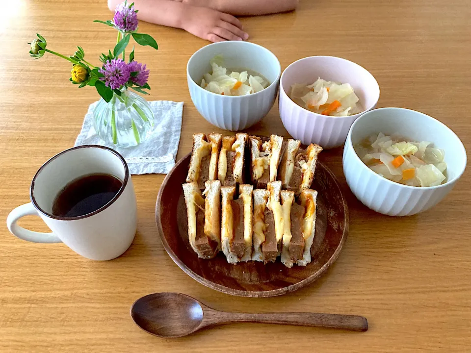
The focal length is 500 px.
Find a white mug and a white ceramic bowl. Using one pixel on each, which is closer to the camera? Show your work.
White mug: pixel (89, 226), depth ≈ 42.5 cm
White ceramic bowl: pixel (387, 188), depth ≈ 47.5 cm
Comparison: 42.5 < 47.5
Closer: white mug
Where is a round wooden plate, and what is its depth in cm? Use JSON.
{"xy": [252, 270], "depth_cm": 47.2}
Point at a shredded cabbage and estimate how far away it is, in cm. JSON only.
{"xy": [403, 160], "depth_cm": 50.7}
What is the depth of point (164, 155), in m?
0.58
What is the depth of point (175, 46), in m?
0.73
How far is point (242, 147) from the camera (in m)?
0.52
